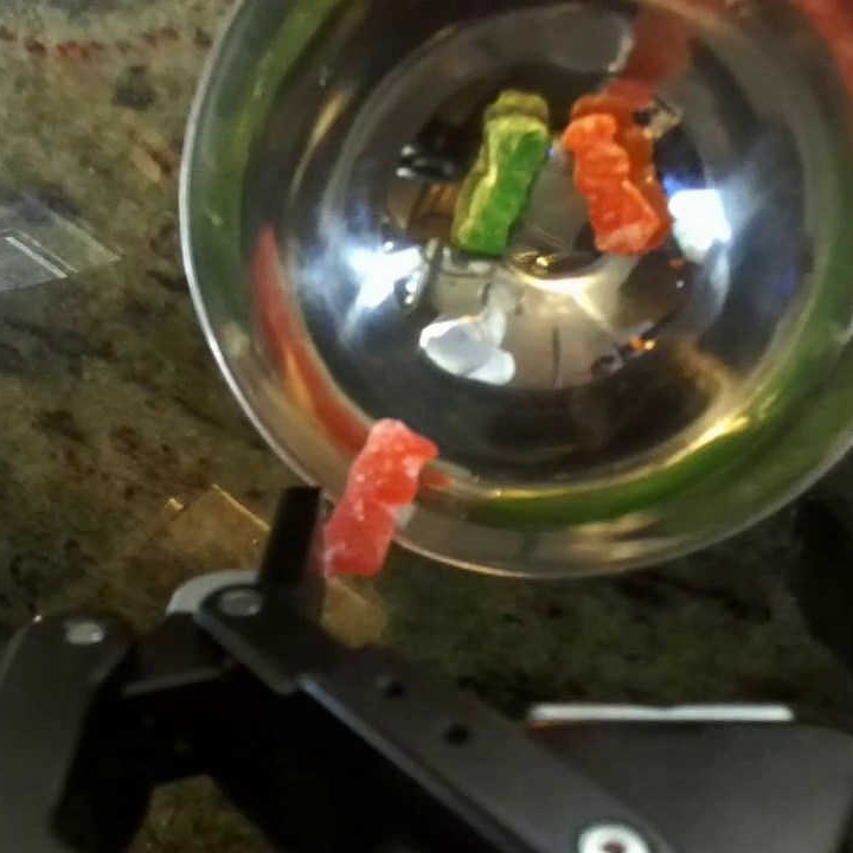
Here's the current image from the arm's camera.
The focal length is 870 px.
1. How long is the green gummy bear at 504,178 at its longest point?
Approx. 30 millimetres.
2. How far is the green gummy bear at 504,178 from where the picture was taken?
Approx. 183 millimetres.
3. For this image, determine the depth of the orange gummy bear at 621,184.
Approx. 179 millimetres.
4. will need to grip the green gummy bear at 504,178, how wide is it
Approx. 13 millimetres.
